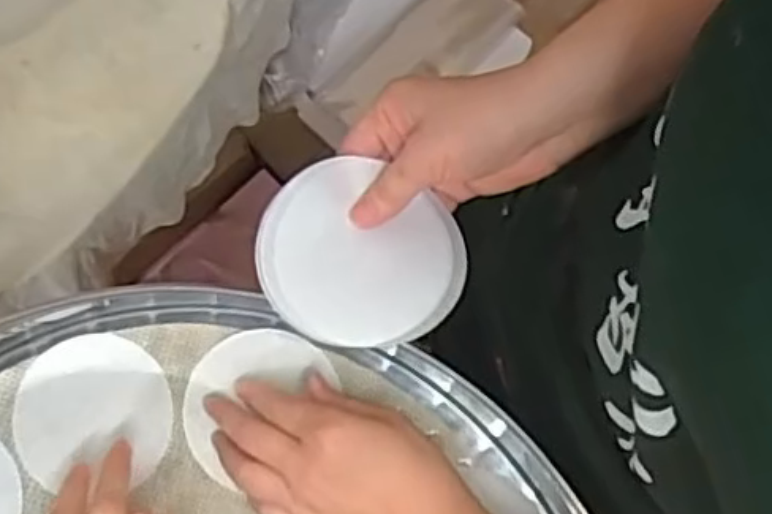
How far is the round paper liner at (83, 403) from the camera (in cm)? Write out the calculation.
Endpoints: (11, 415), (174, 414)
True size ≈ 10.0 cm
Size in the image = √((174 − 11)² + (415 − 414)²) = 163 px
Focal length ≈ 920 px
Distance from the camera = focal length × true size ÷ size in the image = 920 × 10.0 ÷ 163 = 56.4 cm
